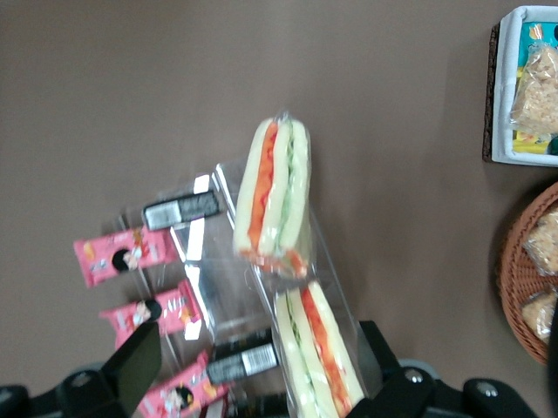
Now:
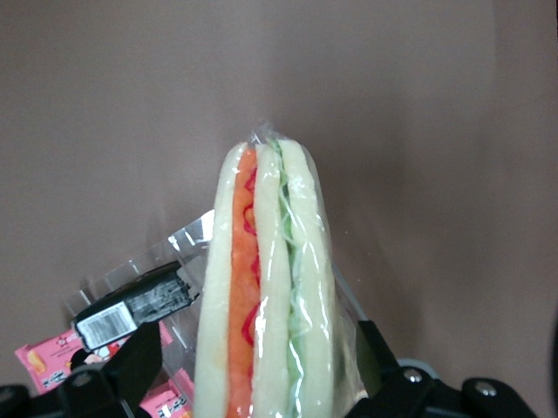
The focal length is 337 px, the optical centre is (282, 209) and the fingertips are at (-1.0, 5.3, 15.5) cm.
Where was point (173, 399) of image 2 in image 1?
[179, 297]
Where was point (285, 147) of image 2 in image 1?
[295, 125]
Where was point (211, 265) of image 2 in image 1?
[247, 171]
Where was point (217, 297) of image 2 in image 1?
[250, 187]
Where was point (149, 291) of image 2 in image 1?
[194, 200]
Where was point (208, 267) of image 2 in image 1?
[245, 172]
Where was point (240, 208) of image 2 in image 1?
[266, 148]
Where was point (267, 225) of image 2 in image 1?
[282, 156]
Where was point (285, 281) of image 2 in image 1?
[287, 182]
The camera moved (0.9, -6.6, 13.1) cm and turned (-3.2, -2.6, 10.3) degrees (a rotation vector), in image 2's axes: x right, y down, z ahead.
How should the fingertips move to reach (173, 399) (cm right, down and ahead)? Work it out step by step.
In image 1: (179, 297)
Lens distortion: small
Corrected for the turn = (179, 297) rotated by (3.2, 2.6, -10.3) degrees = (212, 291)
Shift in y = 291 - 399 = -108 px
Pixels from centre = 291 - 209 = 82 px
Depth = (focal length * move down - pixels from centre * move ahead) / shift = (337 * (-6.6) - 82 * 13.1) / (-108) = (-2224.2 - 1074.2) / (-108) = -3298.4 / (-108) = 30.5 cm
Right of the camera ≈ -10.0 cm
Down from the camera ≈ 17.4 cm
Offset = (right, down, depth) - fingertips = (-10.0, 17.4, 30.5) - (-1.0, 5.3, 15.5) = (-9.0, 12.1, 15.0) cm
Would the fingertips close on that exact spot? no
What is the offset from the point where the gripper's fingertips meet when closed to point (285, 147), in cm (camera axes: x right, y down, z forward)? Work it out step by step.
In image 1: (295, 125)
Lens distortion: small
Corrected for the turn = (295, 125) rotated by (3.2, 2.6, -10.3) degrees = (293, 102)
Shift in y = 102 - 147 = -45 px
Pixels from centre = 102 - 209 = -107 px
Depth = (focal length * move down - pixels from centre * move ahead) / shift = (337 * (-6.6) - (-107) * 13.1) / (-45) = (-2224.2 - (-1401.7)) / (-45) = -822.5 / (-45) = 18.3 cm
Right of the camera = (x - centre x) * depth / focal length = (285 - 282) * 18.3 / 337 = 0.2 cm
Down from the camera = (y - centre y) * depth / focal length = (147 - 209) * 18.3 / 337 = -3.4 cm
Offset = (right, down, depth) - fingertips = (0.2, -3.4, 18.3) - (-1.0, 5.3, 15.5) = (1.2, -8.7, 2.8) cm
Would the fingertips close on that exact spot? no
